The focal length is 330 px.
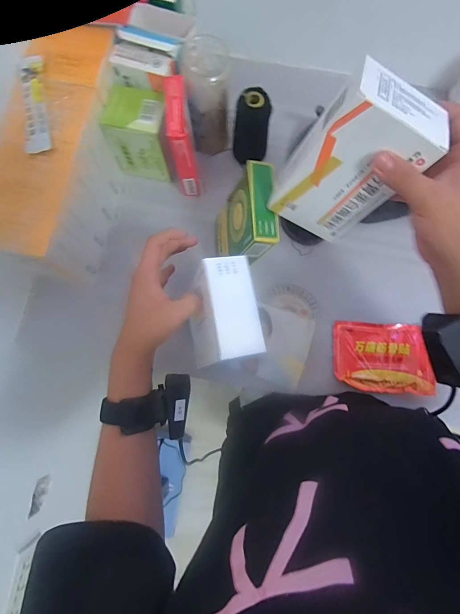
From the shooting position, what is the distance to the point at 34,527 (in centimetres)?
60.1

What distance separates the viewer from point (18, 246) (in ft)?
1.194

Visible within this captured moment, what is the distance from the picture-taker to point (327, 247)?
50.8 cm

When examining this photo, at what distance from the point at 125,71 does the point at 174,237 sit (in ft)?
0.763

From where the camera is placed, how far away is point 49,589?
0.839ft

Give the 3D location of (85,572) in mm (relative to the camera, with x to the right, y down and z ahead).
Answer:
(-118, 218, 273)

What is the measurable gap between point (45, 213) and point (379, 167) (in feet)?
1.112

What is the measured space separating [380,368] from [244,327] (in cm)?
24.9

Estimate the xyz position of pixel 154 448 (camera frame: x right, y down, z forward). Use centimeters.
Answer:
(-8.5, 16.0, 37.5)

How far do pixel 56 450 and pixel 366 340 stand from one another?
0.617m

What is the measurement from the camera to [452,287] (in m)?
0.300

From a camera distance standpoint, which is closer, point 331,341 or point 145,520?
point 145,520

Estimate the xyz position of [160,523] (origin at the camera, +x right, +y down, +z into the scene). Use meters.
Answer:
(-0.073, 0.228, 0.351)

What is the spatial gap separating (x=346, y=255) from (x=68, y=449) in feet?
2.164

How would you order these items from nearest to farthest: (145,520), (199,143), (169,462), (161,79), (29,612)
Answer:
(29,612)
(145,520)
(161,79)
(199,143)
(169,462)

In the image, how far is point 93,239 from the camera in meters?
0.468

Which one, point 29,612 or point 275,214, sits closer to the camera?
point 29,612

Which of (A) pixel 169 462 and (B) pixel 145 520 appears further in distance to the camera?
(A) pixel 169 462

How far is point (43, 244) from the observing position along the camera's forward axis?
1.176 feet

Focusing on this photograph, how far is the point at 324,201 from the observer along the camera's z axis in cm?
33.1

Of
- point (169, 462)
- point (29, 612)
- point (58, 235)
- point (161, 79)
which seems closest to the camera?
point (29, 612)

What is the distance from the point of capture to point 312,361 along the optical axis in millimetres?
452

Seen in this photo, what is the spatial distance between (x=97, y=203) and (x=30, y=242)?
0.128 m
